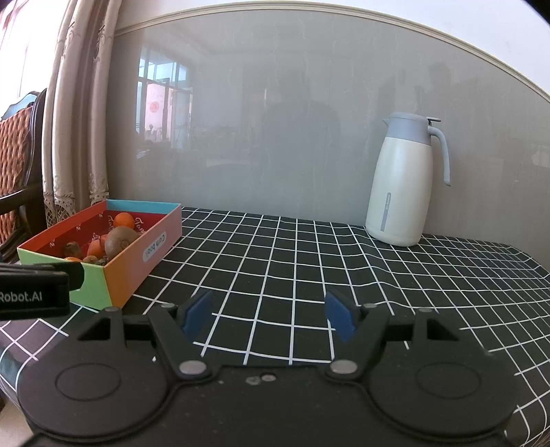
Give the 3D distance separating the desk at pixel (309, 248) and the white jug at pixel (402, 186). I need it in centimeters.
Around 21 cm.

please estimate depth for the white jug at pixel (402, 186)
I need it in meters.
Around 0.43 m.

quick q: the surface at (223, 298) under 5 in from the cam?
No.

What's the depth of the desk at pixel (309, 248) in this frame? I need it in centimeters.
Around 44 cm.

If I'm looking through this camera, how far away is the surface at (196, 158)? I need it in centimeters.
Around 60 cm.

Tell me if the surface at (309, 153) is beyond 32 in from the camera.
No.

